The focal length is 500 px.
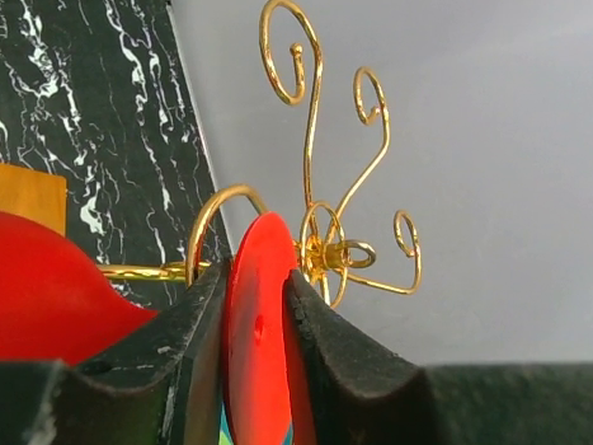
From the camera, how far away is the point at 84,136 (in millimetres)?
523

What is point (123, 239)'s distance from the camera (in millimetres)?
558

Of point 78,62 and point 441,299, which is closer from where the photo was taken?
point 78,62

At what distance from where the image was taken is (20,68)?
1.518 feet

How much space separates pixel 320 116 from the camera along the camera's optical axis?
2.271 ft

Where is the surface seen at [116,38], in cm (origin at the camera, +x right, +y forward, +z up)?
(-21.9, 58.4, 22.3)

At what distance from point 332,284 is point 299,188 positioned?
0.148 m

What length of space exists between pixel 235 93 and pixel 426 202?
0.317 meters

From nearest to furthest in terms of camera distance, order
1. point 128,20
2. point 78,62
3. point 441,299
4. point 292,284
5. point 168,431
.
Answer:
point 168,431 < point 292,284 < point 78,62 < point 128,20 < point 441,299

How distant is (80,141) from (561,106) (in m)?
0.533

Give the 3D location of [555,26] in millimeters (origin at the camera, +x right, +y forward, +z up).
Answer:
(285, 560, 216)

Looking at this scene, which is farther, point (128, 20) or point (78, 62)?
point (128, 20)

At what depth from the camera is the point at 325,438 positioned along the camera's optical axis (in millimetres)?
63

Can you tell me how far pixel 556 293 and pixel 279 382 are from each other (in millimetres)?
558

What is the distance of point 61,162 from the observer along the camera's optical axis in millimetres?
493

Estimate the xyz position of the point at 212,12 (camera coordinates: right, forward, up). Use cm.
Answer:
(-12.4, 72.1, 31.1)

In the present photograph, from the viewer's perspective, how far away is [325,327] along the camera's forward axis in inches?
3.75

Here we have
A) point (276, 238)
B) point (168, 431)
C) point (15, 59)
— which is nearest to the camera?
point (168, 431)

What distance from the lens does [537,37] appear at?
1.866 ft

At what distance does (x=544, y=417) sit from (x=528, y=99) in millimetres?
625

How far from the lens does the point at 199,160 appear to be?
0.708 metres

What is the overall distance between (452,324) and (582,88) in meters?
0.327

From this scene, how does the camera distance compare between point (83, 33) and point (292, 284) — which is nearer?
point (292, 284)
